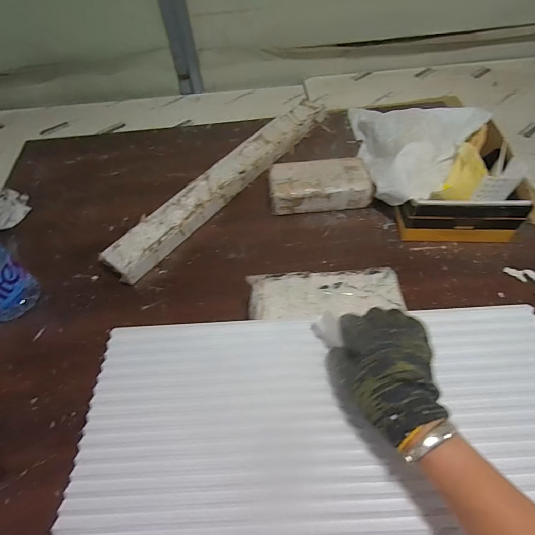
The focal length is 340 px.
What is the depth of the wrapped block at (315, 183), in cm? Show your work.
Edges: (269, 190), (371, 182)
Real span ≈ 22.1 cm
Apparent span = sqrt((371 - 269)^2 + (190 - 182)^2) = 102 px
Depth = focal length * real span / apparent span = 340 * 22.1 / 102 = 73.7 cm
